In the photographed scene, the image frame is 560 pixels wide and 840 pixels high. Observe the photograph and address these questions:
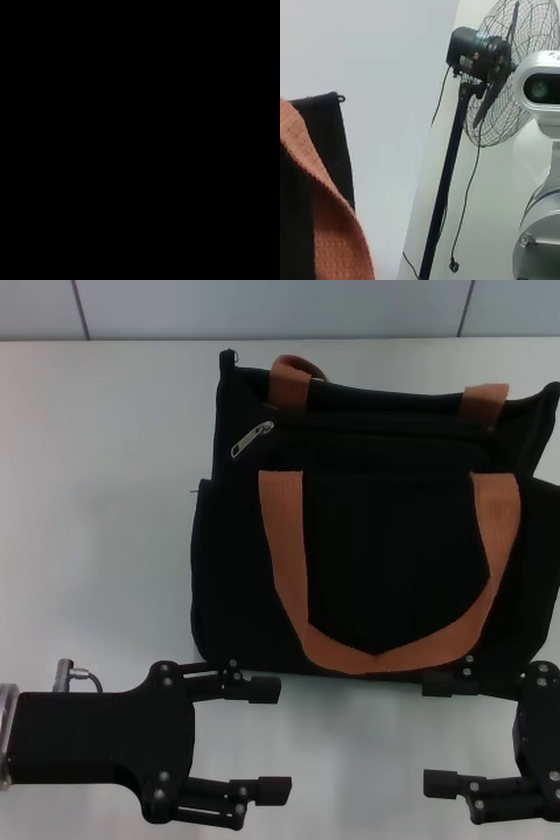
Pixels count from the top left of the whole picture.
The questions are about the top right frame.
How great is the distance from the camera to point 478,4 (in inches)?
95.52

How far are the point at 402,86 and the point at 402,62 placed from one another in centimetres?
2.4

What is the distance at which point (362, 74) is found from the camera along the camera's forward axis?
0.807m

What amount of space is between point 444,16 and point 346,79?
11.6cm

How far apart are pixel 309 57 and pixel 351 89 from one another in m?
0.052

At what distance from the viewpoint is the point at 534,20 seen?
7.947 ft

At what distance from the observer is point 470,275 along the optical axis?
2745 mm

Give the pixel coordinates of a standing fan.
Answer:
(509, 65)

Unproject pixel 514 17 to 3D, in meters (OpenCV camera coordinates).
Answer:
(0.282, -0.365, 2.423)

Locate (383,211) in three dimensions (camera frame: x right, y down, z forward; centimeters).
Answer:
(-3.8, 7.5, 83.5)

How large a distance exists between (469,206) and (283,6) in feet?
6.456

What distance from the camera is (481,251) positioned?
273.6 centimetres

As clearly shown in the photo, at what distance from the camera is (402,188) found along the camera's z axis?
2.727 ft

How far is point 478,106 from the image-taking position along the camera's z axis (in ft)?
8.479

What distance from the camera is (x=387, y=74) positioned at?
0.807 meters
